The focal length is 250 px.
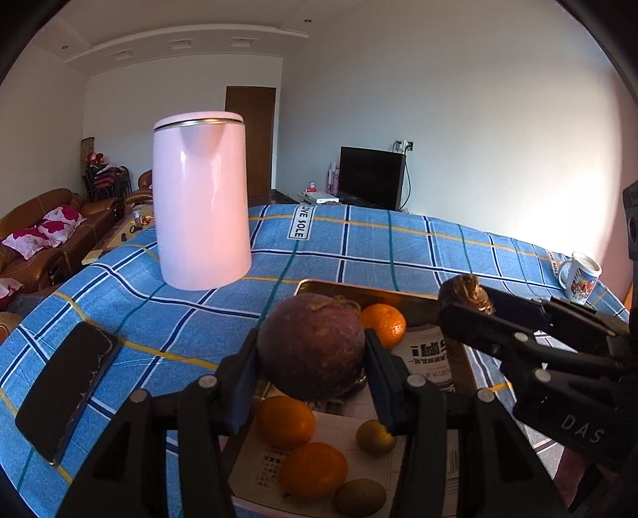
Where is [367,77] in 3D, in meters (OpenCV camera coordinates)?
(0.509, -1.777, 1.649)

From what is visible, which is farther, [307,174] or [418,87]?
[307,174]

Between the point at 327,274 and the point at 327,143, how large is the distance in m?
2.625

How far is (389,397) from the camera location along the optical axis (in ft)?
0.232

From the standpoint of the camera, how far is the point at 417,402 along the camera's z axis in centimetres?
6.6

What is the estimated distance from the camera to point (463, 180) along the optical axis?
1202mm

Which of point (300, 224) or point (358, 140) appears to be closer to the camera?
point (300, 224)

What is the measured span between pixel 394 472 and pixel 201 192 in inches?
12.22

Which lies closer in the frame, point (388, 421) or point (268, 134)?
point (388, 421)

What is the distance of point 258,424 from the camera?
5.02 inches

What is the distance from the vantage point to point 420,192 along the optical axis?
1.541 metres

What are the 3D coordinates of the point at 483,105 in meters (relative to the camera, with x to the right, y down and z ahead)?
(0.995, -0.968, 0.893)

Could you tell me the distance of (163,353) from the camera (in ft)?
0.608

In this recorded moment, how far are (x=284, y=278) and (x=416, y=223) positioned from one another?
0.893 ft

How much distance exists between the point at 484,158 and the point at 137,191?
373.6 centimetres

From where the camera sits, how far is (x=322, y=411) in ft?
0.518

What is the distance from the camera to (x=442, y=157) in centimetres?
130.0
